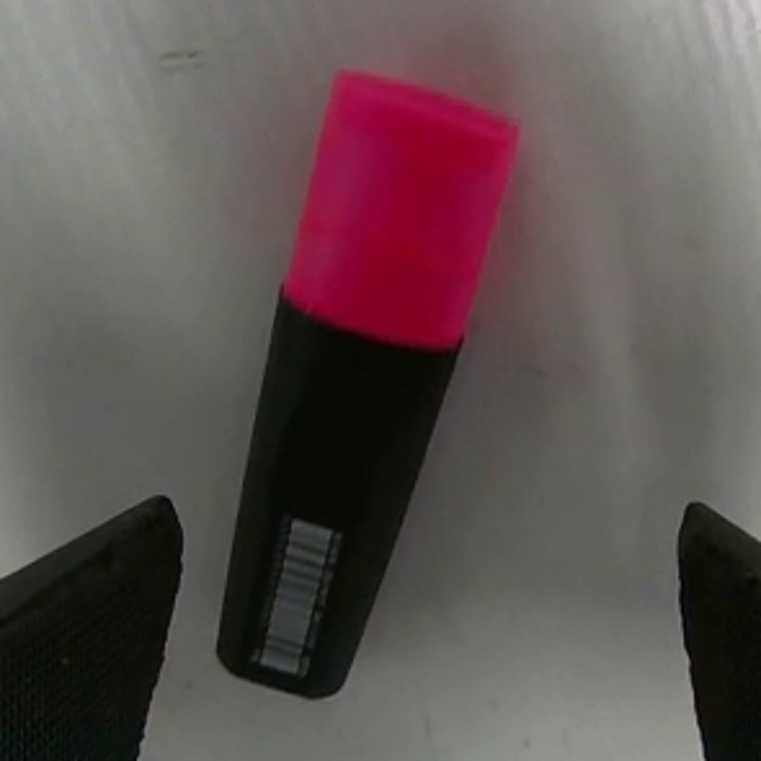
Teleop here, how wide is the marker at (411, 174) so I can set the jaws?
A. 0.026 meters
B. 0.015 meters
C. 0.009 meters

A

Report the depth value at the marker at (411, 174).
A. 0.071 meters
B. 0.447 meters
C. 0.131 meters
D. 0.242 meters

C

